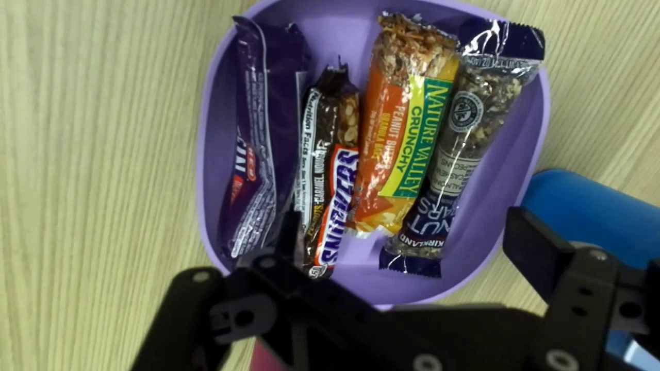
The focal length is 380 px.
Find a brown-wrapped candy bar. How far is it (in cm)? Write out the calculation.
Position in the image: (328, 148)
Edges: (299, 168), (355, 173)
Size in pixels = √((355 − 299)² + (173 − 168)²) = 56 px
Actual size ≈ 3.2 cm
Distance = focal length × actual size / size in pixels = 380 × 3.2 / 56 = 21.7 cm
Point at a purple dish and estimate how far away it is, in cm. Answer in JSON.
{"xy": [337, 23], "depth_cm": 20.1}
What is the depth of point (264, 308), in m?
0.12
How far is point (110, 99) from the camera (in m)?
0.20
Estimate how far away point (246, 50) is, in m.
0.17
